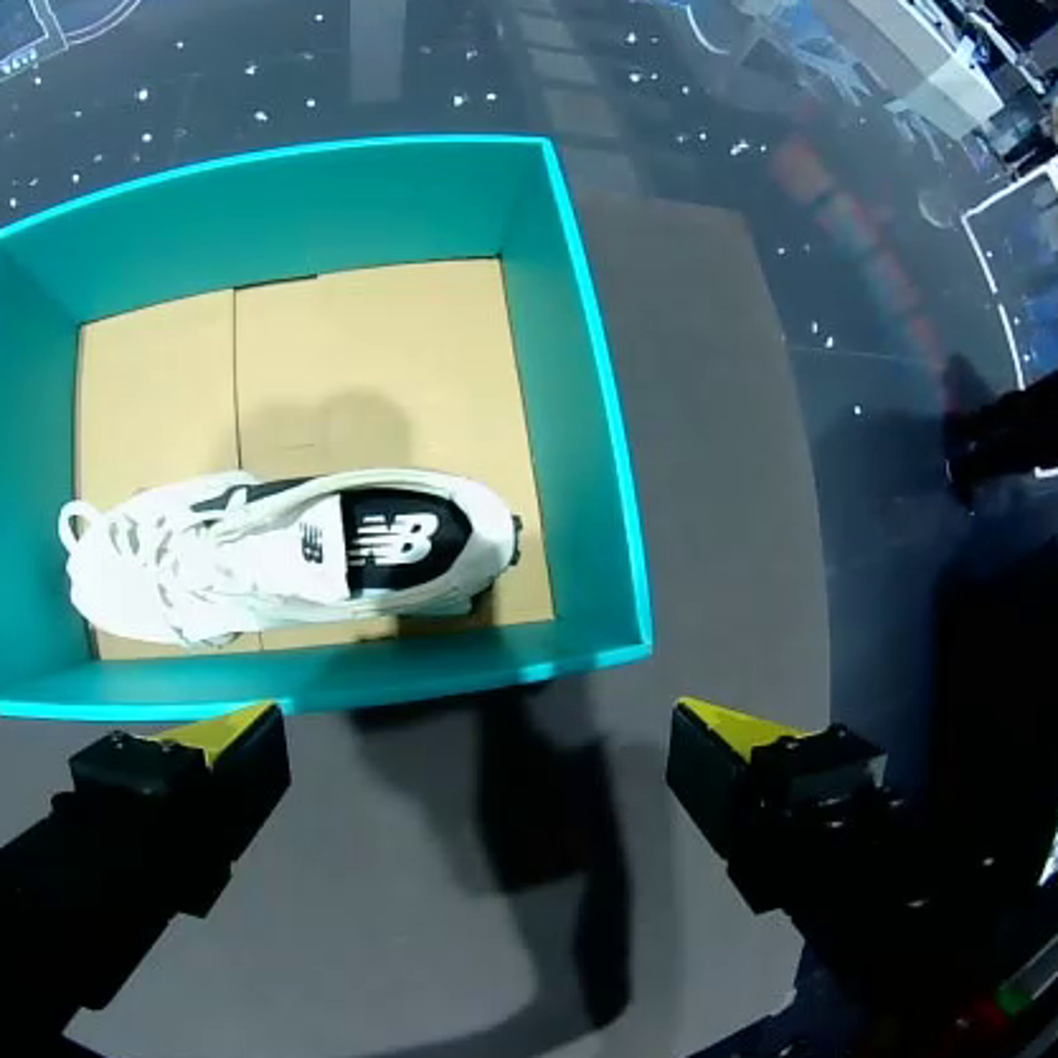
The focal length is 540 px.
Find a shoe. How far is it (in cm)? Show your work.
Position in the image: (216, 556)
Endpoints: (283, 482), (301, 623)
Size in pixels = √((301 - 283)² + (623 - 482)²) = 142 px
Real size ≈ 7.4 cm
Depth = focal length × real size / size in pixels = 540 × 7.4 / 142 = 28.1 cm
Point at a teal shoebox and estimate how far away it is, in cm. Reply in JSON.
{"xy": [277, 214], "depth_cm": 29.1}
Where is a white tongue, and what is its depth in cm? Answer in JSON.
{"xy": [300, 556], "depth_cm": 26.2}
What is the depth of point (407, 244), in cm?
35.6
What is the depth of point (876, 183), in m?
0.537
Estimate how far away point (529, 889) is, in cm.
36.3
